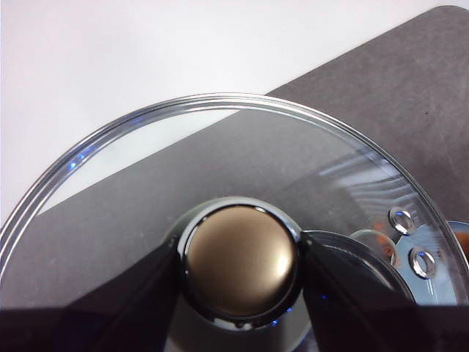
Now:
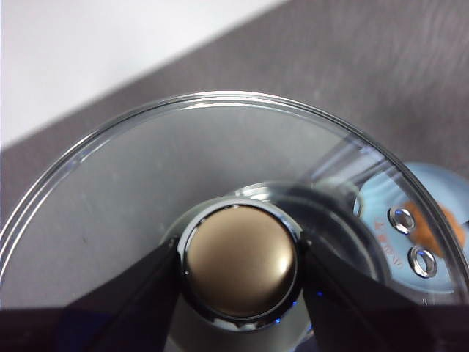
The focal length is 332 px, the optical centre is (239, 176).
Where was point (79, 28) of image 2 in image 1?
[153, 91]
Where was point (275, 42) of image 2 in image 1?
[318, 102]
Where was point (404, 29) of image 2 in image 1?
[442, 92]
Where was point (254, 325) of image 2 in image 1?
moved
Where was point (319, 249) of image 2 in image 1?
on the gripper
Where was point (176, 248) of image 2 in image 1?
on the gripper
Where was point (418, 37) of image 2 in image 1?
[455, 99]
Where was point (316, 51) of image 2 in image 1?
[356, 111]
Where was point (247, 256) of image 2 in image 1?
moved
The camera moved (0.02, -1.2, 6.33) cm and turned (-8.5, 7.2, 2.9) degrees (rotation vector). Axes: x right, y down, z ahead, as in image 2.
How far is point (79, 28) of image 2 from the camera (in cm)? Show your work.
Match in image 1: (153, 91)
Lens distortion: small
With the camera's turn undone = (153, 91) rotated by (8.5, -7.2, -2.9) degrees = (95, 37)
Parallax in x = 95 - 79 = 16 px
Pixels from centre = 95 - 239 = -144 px
Depth = (focal length × move right - pixels from centre × move ahead) / parallax = (332 × 0.02 - (-144) × 6.33) / 16 = (6.64 - (-911.52)) / 16 = 918.16 / 16 = 57.4 cm
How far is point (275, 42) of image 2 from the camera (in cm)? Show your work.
Match in image 1: (318, 102)
Lens distortion: small
With the camera's turn undone = (318, 102) rotated by (8.5, -7.2, -2.9) degrees = (272, 47)
Parallax in y = 47 - 42 = 5 px, too small to triangulate
Estimated depth ≈ 74.6 cm
